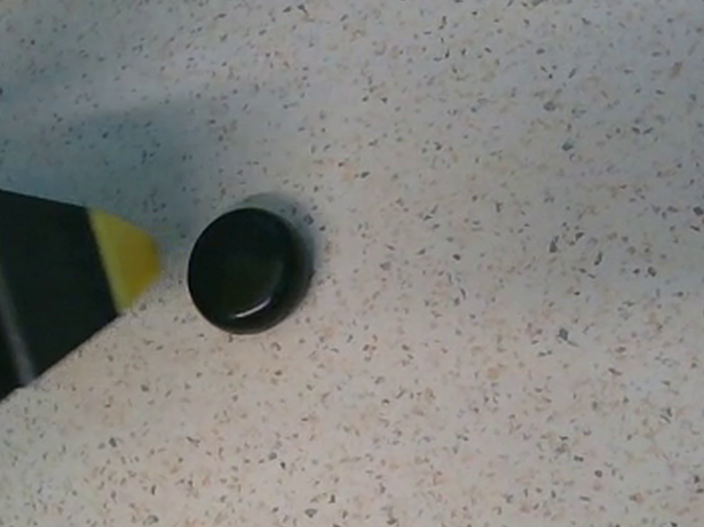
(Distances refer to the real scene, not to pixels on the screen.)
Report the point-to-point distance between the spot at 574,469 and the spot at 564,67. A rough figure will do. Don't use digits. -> Fourteen centimetres.
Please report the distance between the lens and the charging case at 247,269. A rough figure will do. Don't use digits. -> Thirty centimetres.
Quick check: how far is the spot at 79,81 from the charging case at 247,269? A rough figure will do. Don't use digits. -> Sixteen centimetres.
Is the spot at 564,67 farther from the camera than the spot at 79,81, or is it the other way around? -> The spot at 79,81.
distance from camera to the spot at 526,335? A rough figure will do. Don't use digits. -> Twenty-seven centimetres.
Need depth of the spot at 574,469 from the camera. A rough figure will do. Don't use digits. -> Twenty-five centimetres.
